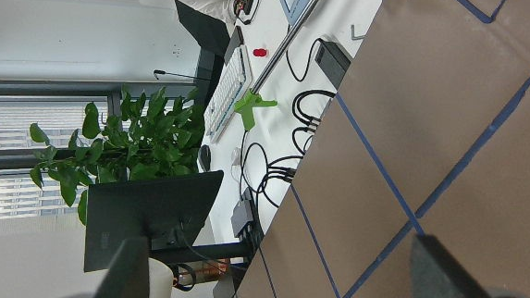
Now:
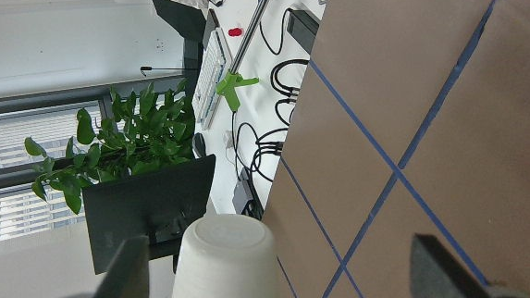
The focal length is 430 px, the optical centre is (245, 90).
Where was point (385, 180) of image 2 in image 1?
[399, 226]
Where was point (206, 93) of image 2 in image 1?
[221, 108]
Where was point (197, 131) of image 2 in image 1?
[204, 143]
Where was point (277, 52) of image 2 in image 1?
[300, 79]
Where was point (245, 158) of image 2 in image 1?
[251, 178]
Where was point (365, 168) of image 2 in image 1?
[379, 211]
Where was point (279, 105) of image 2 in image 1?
[297, 133]
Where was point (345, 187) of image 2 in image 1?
[355, 226]
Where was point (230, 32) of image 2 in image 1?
[255, 52]
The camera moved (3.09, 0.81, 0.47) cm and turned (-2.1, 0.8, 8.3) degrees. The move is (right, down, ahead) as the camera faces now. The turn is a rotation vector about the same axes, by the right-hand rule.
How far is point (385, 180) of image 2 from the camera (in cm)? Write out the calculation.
Same point in image 1: (399, 226)
Lens distortion: small
Corrected for the turn = (399, 226) rotated by (2.1, -0.8, -8.3) degrees = (407, 186)
Shift in x = 407 - 385 = 22 px
Pixels from centre = 407 - 245 = 162 px
Depth = (focal length · move right - pixels from centre · move ahead) / shift = (430 · 3.09 - 162 · 0.47) / 22 = (1328.7 - 76.14) / 22 = 1252.56 / 22 = 56.9 cm
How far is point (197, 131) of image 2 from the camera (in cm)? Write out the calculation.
Same point in image 1: (204, 143)
Lens distortion: small
Corrected for the turn = (204, 143) rotated by (2.1, -0.8, -8.3) degrees = (205, 133)
Shift in x = 205 - 197 = 8 px, too small to triangulate
Estimated depth ≈ 167.2 cm
